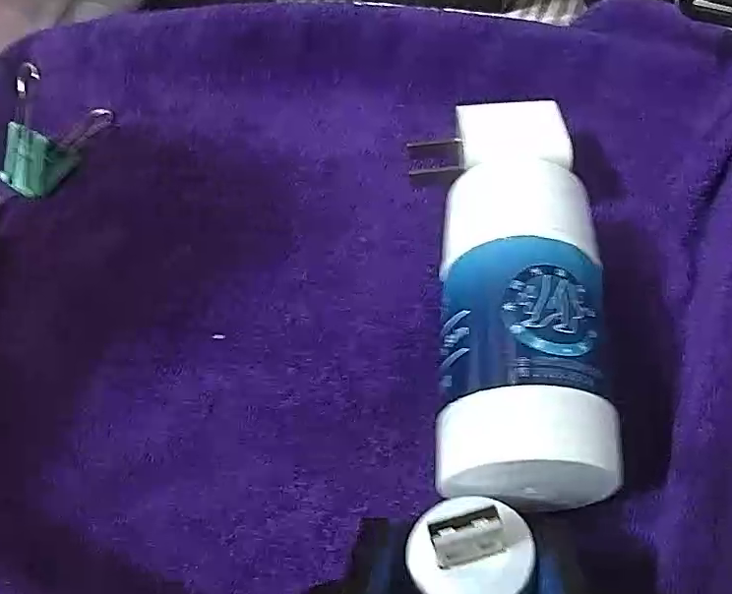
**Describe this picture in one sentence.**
A white plug with two metal prongs, a blue and white cylindrical container and a round white piece with a USB port are lined up on a purple cloth, with a green binder clip off to the left.

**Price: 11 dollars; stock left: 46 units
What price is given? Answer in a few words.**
11 dollars

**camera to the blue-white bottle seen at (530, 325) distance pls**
approx. 11.0 centimeters

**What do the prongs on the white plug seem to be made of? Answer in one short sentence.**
They seem to be made of metal.

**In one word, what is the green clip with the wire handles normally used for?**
Clipping

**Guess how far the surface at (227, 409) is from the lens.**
approx. 15.1 centimeters

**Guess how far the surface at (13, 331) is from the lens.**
approx. 18.5 centimeters

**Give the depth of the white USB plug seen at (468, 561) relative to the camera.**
approx. 9.7 centimeters

